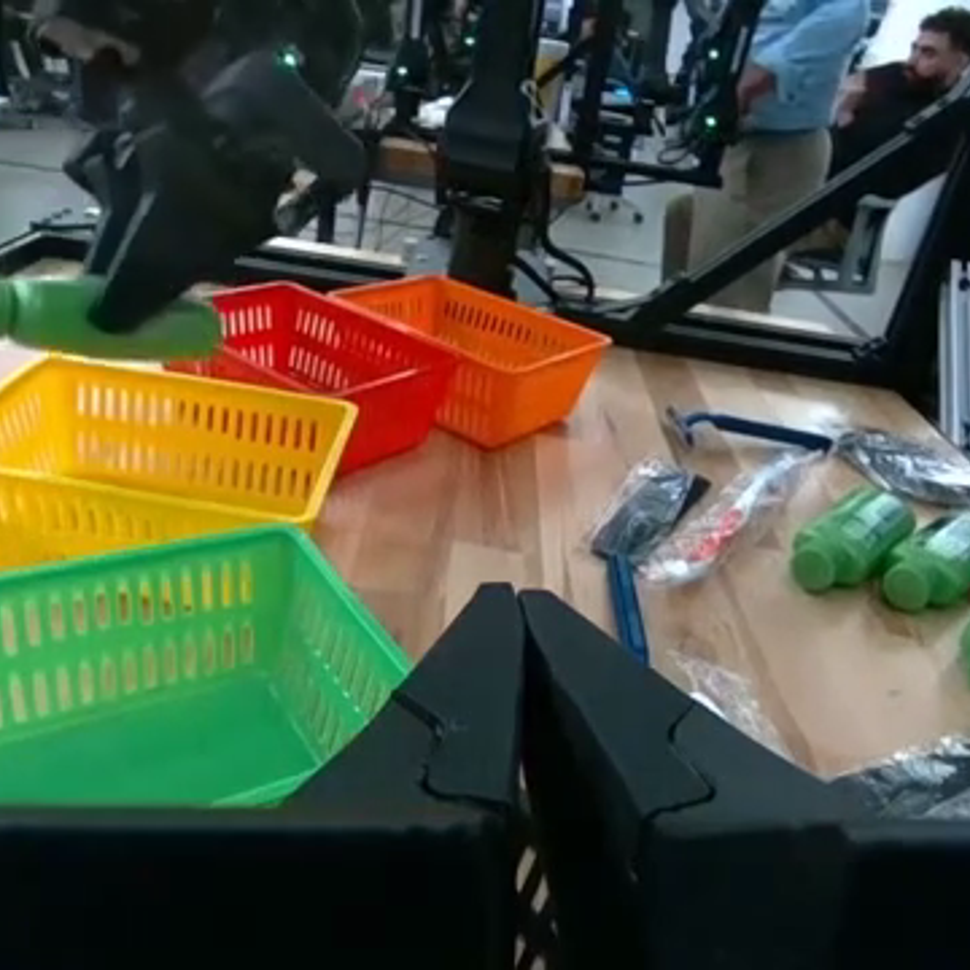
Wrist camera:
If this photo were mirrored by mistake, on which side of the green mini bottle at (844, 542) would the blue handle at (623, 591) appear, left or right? Right
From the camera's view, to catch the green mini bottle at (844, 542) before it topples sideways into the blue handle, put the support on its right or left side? Left
